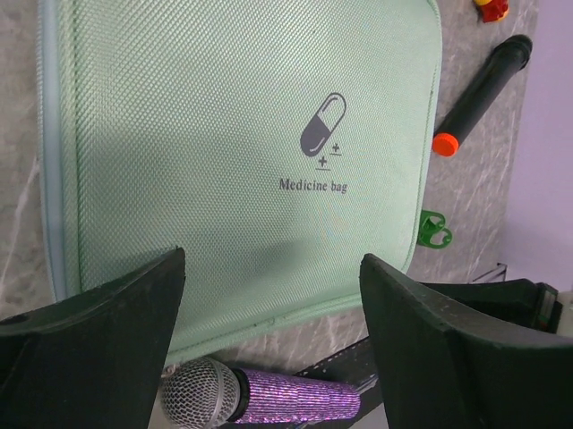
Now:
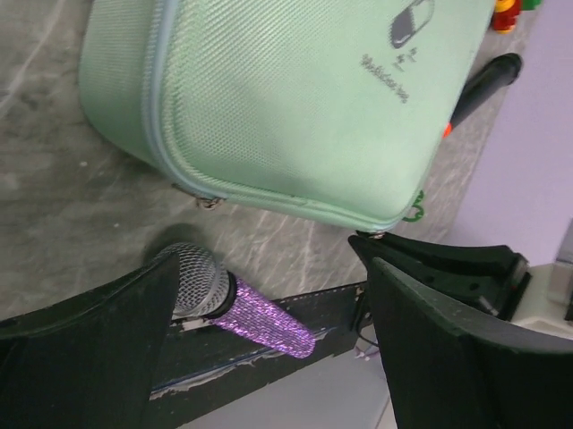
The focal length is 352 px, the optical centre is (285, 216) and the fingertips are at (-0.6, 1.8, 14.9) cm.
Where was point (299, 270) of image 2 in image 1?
[325, 333]
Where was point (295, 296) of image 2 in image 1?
[328, 357]
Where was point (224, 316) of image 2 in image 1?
[243, 415]
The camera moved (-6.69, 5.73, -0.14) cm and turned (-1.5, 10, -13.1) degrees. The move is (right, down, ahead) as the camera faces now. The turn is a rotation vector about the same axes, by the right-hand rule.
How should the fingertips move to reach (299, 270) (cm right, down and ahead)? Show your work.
In image 1: (325, 333)
Lens distortion: small
Corrected for the turn = (325, 333) rotated by (1.5, -10, 13.1) degrees = (237, 322)
Parallax in x = 237 − 299 = -62 px
Pixels from centre = 237 − 285 = -48 px
Depth = (focal length × move right − pixels from centre × move ahead) / parallax = (352 × (-6.69) − (-48) × (-0.14)) / (-62) = (-2354.88 − 6.72) / (-62) = -2361.6 / (-62) = 38.1 cm
Right of the camera = (x − centre x) × depth / focal length = (299 − 285) × 38.1 / 352 = 1.5 cm
Down from the camera = (y − centre y) × depth / focal length = (270 − 216) × 38.1 / 352 = 5.8 cm
From the fingertips = (right, down, depth) − fingertips = (1.5, 5.8, 38.1) − (-0.6, 1.8, 14.9) = (2.1, 4.0, 23.2) cm
If I closed now, would that point be between the fingertips? no
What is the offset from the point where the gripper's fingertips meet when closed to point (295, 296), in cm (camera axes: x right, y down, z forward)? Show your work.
In image 1: (328, 357)
Lens distortion: small
Corrected for the turn = (328, 357) rotated by (1.5, -10, 13.1) degrees = (235, 346)
Parallax in x = 235 − 295 = -60 px
Pixels from centre = 235 − 285 = -50 px
Depth = (focal length × move right − pixels from centre × move ahead) / parallax = (352 × (-6.69) − (-50) × (-0.14)) / (-60) = (-2354.88 − 7) / (-60) = -2361.88 / (-60) = 39.4 cm
Right of the camera = (x − centre x) × depth / focal length = (295 − 285) × 39.4 / 352 = 1.1 cm
Down from the camera = (y − centre y) × depth / focal length = (296 − 216) × 39.4 / 352 = 9.0 cm
From the fingertips = (right, down, depth) − fingertips = (1.1, 9.0, 39.4) − (-0.6, 1.8, 14.9) = (1.7, 7.2, 24.5) cm
If I closed now, would that point be between the fingertips? no
